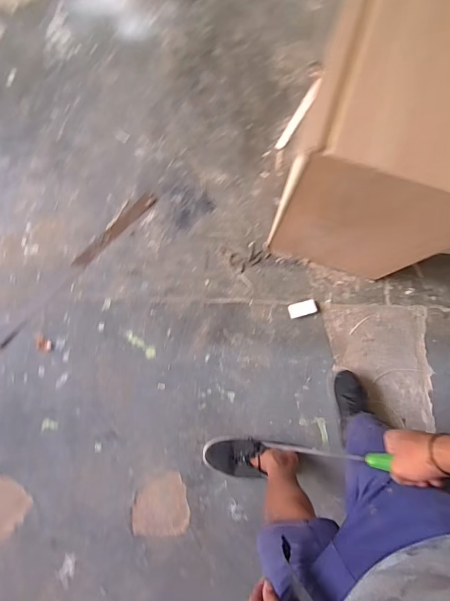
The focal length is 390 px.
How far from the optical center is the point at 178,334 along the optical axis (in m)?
1.296

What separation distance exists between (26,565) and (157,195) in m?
1.193

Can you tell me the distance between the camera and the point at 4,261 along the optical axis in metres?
1.310

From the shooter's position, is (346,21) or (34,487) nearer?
(346,21)

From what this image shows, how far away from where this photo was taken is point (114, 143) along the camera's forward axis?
1355mm

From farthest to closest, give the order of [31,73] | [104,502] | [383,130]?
[31,73] > [104,502] > [383,130]

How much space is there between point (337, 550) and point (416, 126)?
26.45 inches

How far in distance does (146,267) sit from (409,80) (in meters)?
0.926

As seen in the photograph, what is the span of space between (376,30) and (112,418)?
3.999ft

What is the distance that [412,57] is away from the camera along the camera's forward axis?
2.141ft

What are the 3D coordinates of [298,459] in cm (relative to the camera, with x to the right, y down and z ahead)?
(23.0, 48.7, 126.9)

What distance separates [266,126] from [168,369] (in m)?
0.924

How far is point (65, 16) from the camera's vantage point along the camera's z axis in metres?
1.422

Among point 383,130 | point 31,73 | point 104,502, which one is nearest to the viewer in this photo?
point 383,130

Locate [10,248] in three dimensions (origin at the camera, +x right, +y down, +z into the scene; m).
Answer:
(-0.725, -0.182, 1.311)

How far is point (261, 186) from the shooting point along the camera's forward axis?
4.423ft

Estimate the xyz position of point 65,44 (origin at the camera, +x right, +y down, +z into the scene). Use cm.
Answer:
(-60.9, -98.5, 140.8)

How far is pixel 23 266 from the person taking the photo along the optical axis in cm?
130.5

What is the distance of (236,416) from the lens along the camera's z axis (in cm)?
127.4

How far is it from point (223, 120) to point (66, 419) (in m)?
1.144

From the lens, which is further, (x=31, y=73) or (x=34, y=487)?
(x=31, y=73)

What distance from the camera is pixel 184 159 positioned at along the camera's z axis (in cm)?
136.1

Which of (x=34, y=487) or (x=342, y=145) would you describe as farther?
(x=34, y=487)
